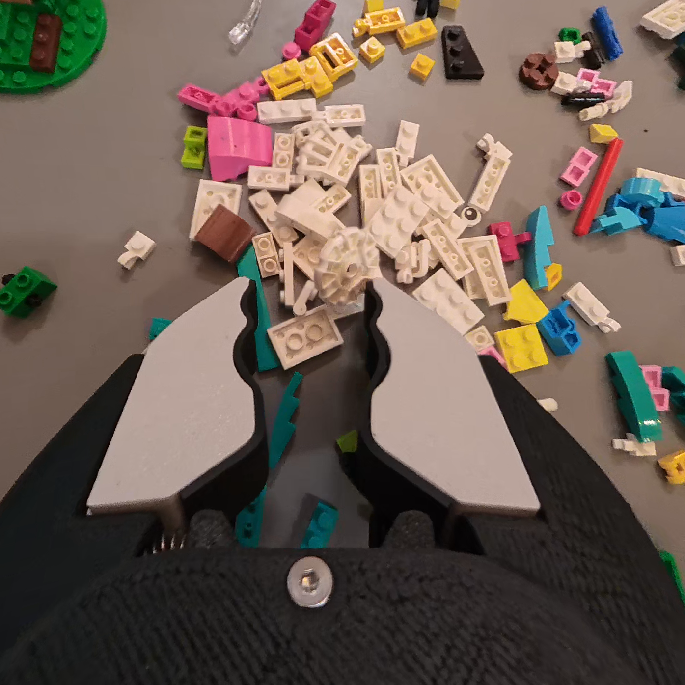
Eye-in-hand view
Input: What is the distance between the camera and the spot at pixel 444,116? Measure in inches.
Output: 6.5
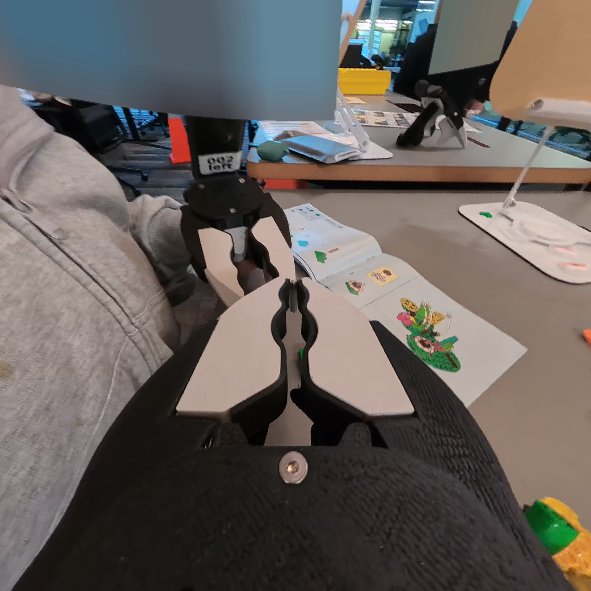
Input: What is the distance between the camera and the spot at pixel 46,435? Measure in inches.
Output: 4.4
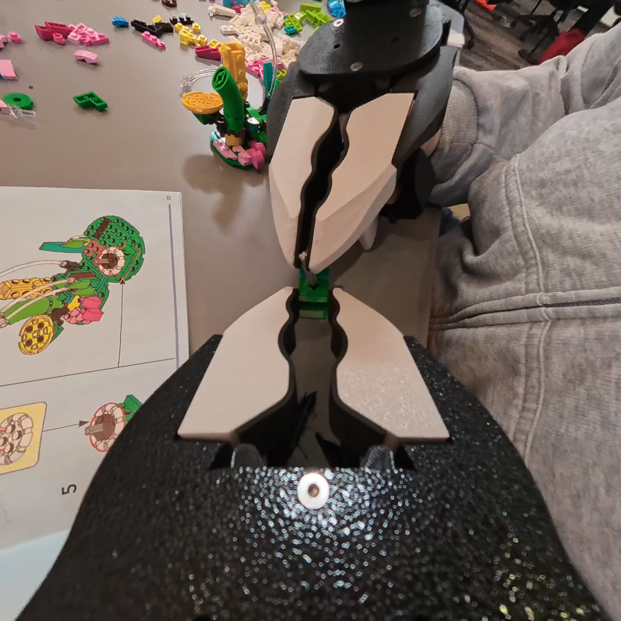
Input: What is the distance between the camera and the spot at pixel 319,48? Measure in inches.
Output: 5.6
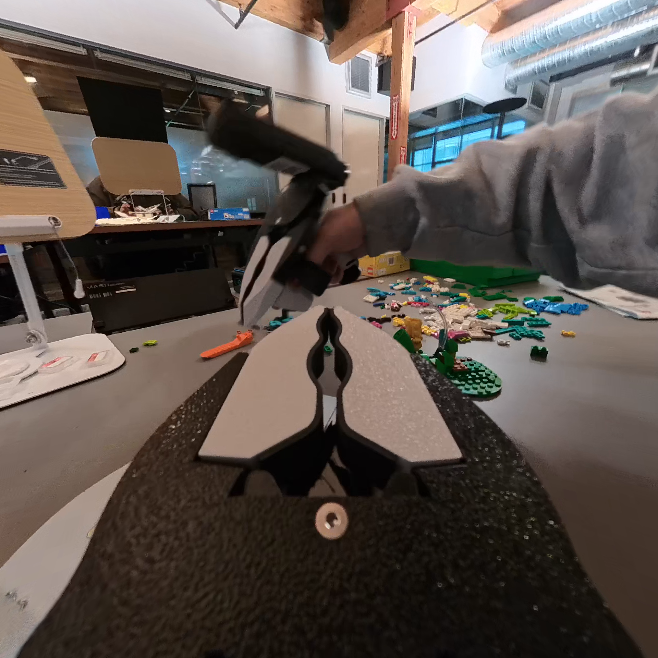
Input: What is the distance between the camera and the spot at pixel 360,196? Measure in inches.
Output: 10.4
